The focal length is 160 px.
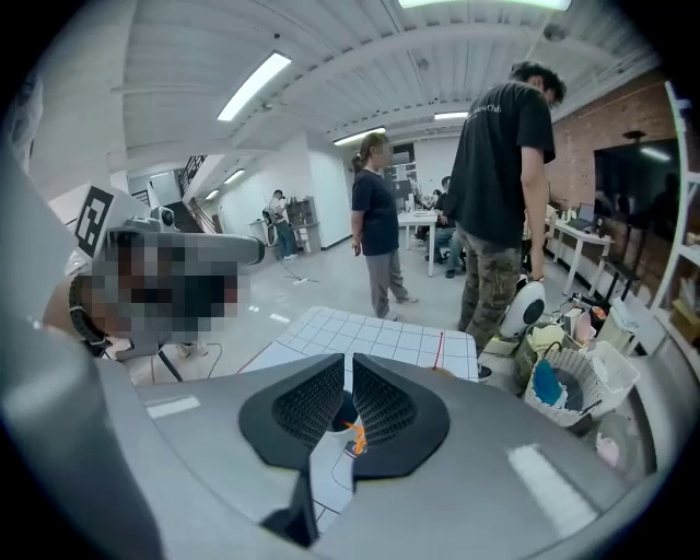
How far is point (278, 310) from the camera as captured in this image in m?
1.969

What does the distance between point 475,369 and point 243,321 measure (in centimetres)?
226.7

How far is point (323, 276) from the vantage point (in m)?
2.657

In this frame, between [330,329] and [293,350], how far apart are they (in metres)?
0.145

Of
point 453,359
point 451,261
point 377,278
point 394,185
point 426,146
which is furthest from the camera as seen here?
point 394,185

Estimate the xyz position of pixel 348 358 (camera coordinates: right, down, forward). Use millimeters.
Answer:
(-6, 243, 448)

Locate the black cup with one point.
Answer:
[341,416]

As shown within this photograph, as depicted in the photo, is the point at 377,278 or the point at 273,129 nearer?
the point at 377,278

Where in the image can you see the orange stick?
(359,438)

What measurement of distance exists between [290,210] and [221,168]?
2503mm

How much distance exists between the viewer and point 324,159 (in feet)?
11.309

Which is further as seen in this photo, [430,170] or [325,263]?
[430,170]

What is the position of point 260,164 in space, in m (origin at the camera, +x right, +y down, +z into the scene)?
(-2.466, -3.034, 3.720)

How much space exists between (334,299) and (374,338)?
1.548 meters

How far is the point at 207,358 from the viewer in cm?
127.6

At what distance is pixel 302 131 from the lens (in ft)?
9.341

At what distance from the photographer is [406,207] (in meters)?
2.674

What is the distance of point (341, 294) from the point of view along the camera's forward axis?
2077 millimetres

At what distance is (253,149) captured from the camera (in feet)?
9.153
